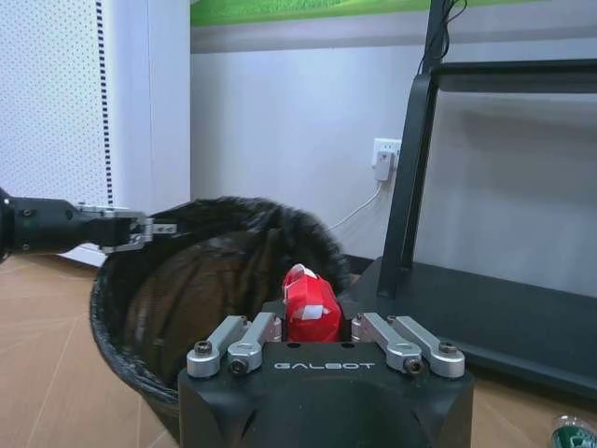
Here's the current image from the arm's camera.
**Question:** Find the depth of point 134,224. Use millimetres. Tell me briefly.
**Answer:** Seen from the camera, point 134,224 lies at a depth of 333 millimetres.

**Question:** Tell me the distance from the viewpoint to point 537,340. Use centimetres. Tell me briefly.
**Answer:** The distance from the camera to point 537,340 is 68.1 centimetres.

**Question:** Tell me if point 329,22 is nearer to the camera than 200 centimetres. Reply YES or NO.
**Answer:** YES

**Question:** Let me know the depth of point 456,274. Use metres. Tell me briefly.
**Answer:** Measured from the camera, point 456,274 is 0.990 metres away.

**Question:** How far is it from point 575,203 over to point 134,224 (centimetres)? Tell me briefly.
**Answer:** As the crow flies, point 575,203 to point 134,224 is 103.4 centimetres.

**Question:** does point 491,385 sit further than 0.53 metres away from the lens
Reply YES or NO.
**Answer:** YES

